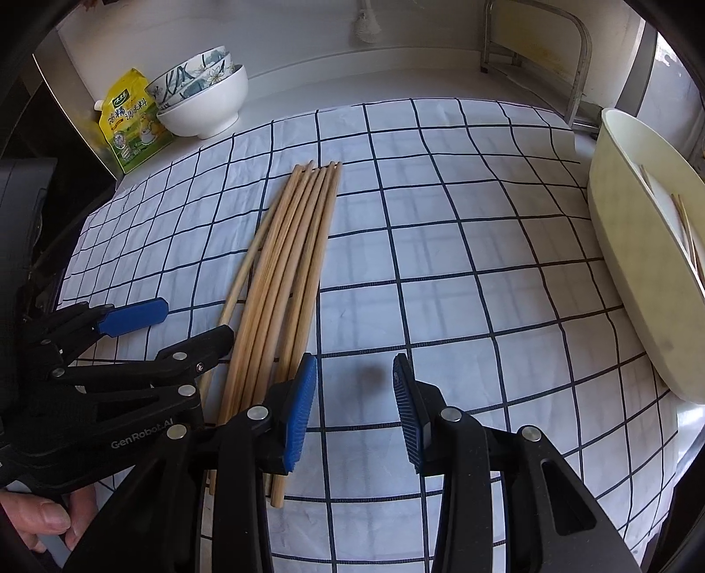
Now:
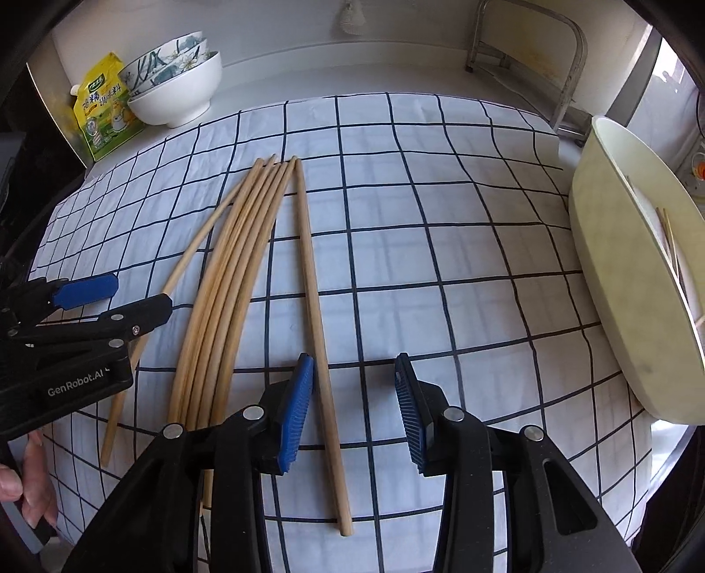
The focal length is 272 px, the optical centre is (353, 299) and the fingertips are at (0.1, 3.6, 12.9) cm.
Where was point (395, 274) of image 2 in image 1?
[434, 266]
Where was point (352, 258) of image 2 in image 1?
[394, 252]
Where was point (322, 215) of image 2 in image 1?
[363, 215]
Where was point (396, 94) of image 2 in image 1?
[419, 99]
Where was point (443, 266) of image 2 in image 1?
[476, 257]
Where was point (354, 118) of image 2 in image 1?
[383, 124]
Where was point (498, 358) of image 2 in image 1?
[531, 339]
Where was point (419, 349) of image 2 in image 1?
[459, 332]
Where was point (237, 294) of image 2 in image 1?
[289, 287]
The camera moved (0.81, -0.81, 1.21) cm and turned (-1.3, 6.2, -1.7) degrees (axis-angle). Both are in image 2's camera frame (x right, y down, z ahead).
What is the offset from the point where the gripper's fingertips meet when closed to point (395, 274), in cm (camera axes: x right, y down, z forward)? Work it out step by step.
In image 1: (434, 266)
Lens distortion: too large to triangulate
Depth ≈ 13.8 cm
Right of the camera = (x − centre x) × depth / focal length = (395 − 353) × 13.8 / 272 = 2.1 cm
Down from the camera = (y − centre y) × depth / focal length = (274 − 299) × 13.8 / 272 = -1.3 cm
From the fingertips = (right, down, depth) − fingertips = (2.1, -1.3, 13.8) − (0.1, 3.6, 12.9) = (2.0, -4.9, 0.9) cm
Would the fingertips close on that exact spot? no
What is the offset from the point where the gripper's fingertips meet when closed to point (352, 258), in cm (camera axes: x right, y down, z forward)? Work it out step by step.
In image 1: (394, 252)
Lens distortion: small
Without the rotation = (394, 252) rotated by (1.3, -6.2, 1.7) degrees = (366, 247)
Disparity in x = 366 − 352 = 14 px
Pixels from centre = 366 − 353 = 13 px
Depth = (focal length × move right − pixels from centre × move ahead) / disparity = (272 × 0.81 − 13 × 1.21) / 14 = (220.32 − 15.73) / 14 = 204.59 / 14 = 14.6 cm
Right of the camera = (x − centre x) × depth / focal length = (352 − 353) × 14.6 / 272 = -0.1 cm
Down from the camera = (y − centre y) × depth / focal length = (258 − 299) × 14.6 / 272 = -2.2 cm
From the fingertips = (right, down, depth) − fingertips = (-0.1, -2.2, 14.6) − (0.1, 3.6, 12.9) = (-0.2, -5.8, 1.7) cm
Would the fingertips close on that exact spot? no
